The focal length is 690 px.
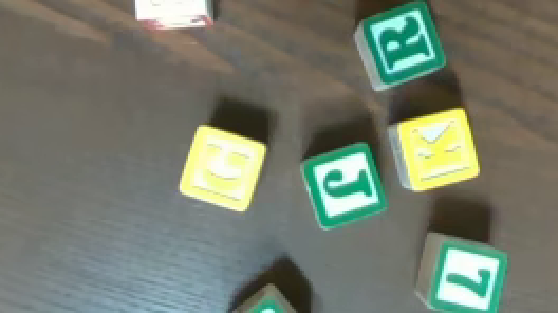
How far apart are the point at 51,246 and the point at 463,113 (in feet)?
0.64

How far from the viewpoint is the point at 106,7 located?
321 millimetres

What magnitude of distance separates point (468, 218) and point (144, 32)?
0.17m

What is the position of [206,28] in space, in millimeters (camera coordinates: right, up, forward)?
(-34, 60, 321)

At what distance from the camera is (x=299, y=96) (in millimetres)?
320

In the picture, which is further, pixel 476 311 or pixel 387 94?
pixel 387 94

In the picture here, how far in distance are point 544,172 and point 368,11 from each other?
11.2cm

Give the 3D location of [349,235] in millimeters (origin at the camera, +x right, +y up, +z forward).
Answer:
(33, -37, 320)

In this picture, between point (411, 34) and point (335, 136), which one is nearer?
point (411, 34)

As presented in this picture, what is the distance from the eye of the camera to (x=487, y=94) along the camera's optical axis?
1.045ft

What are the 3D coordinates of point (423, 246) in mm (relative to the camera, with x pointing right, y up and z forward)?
(67, -41, 316)

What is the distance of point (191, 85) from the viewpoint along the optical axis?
321mm

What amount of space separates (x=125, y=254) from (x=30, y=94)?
3.40 inches

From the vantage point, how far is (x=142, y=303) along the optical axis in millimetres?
322

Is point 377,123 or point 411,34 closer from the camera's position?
point 411,34

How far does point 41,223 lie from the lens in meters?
0.32

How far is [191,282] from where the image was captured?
32.2 cm

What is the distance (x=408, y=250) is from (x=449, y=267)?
32mm

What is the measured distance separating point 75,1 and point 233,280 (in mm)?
149

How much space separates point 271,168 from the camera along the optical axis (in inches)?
12.62

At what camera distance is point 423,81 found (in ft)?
1.05
